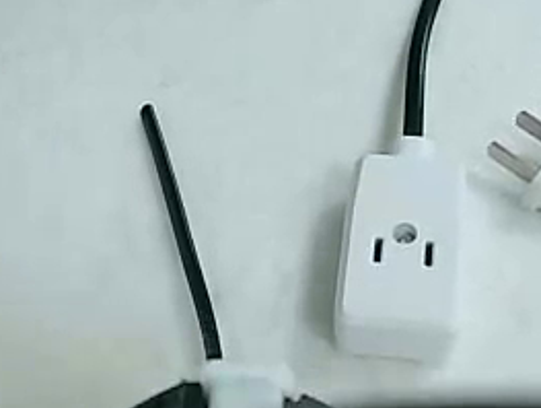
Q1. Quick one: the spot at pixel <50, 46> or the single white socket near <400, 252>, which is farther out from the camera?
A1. the spot at pixel <50, 46>

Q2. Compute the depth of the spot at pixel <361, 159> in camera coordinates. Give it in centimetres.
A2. around 23.3 centimetres

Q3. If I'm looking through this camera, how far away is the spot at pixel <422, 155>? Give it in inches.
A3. around 9.4 inches

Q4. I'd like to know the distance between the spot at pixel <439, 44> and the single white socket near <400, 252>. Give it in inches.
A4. around 3.1 inches

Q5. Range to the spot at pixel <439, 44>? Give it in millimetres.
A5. around 269 millimetres

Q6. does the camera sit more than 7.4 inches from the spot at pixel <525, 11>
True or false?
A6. true

